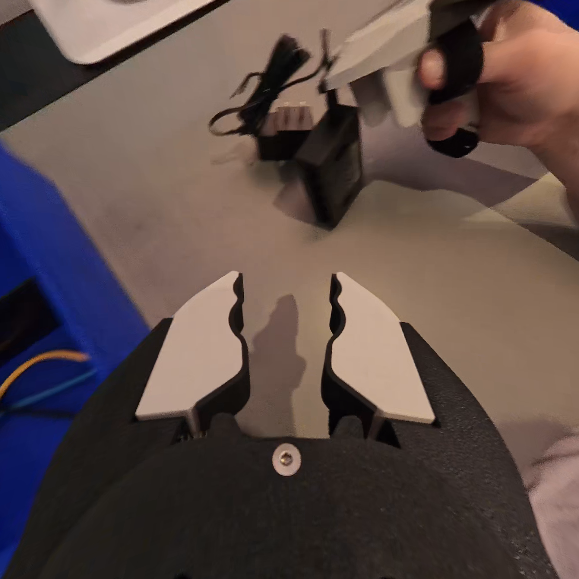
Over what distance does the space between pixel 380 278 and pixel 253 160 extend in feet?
0.599

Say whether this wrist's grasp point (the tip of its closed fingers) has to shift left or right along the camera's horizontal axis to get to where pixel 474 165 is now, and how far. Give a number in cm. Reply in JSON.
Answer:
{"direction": "right", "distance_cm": 20.1}

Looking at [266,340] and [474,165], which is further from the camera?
[474,165]

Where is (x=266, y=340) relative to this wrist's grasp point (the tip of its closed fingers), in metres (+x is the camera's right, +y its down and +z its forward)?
(-0.021, 0.057, 0.091)

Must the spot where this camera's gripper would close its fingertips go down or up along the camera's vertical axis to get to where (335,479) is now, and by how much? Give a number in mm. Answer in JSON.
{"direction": "down", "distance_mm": 45}

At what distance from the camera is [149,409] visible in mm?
62

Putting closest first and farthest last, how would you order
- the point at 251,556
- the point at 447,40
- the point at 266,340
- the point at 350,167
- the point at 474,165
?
1. the point at 251,556
2. the point at 447,40
3. the point at 350,167
4. the point at 266,340
5. the point at 474,165

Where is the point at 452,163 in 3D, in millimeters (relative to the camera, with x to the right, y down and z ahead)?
(177, -136, 263)

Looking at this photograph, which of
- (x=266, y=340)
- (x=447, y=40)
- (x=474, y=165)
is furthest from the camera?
(x=474, y=165)

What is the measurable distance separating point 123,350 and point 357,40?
0.776 feet

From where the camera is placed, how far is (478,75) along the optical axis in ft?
0.462

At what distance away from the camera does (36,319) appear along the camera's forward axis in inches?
7.95

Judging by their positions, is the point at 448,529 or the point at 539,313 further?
the point at 539,313

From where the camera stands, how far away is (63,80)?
0.268m

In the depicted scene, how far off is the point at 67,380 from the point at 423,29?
14.45 inches

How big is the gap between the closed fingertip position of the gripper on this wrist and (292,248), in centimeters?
10.9

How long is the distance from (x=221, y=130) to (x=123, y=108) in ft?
0.361

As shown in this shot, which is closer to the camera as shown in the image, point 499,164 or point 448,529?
point 448,529

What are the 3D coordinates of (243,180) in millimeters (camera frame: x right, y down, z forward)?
(-49, -115, 256)

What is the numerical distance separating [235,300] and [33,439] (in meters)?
0.271

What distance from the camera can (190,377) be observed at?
7.0 cm

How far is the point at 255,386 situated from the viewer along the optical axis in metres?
0.230

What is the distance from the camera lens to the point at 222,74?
0.891ft

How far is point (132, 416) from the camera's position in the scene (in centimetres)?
6.0

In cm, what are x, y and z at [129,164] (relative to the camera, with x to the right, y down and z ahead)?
(-16.9, -13.2, 25.6)

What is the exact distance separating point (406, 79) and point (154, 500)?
0.720 feet

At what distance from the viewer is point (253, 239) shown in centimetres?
24.8
